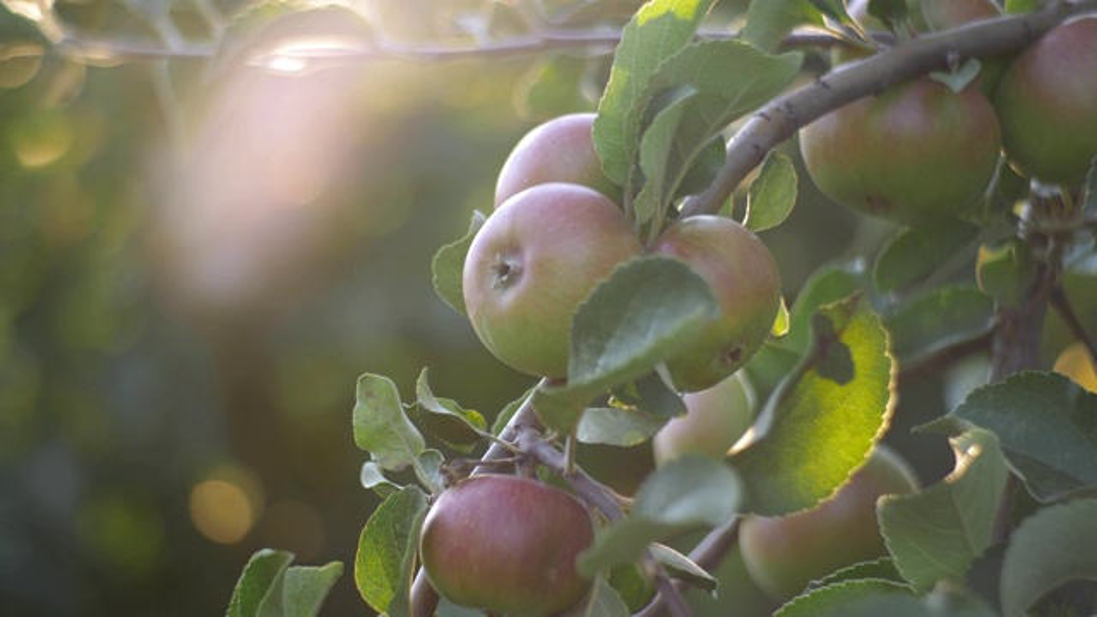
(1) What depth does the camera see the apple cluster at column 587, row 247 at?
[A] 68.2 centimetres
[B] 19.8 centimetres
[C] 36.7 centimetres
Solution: A
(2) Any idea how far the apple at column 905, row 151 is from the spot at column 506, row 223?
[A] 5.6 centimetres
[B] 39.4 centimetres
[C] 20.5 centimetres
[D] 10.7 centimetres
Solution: C
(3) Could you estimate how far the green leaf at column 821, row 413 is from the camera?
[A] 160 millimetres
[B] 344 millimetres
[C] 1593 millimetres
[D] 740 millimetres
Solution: D
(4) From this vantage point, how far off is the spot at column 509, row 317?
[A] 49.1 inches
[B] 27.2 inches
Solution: B
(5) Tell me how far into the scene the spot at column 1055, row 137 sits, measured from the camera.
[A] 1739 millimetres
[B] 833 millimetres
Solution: B
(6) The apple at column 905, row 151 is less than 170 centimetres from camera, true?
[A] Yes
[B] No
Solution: A
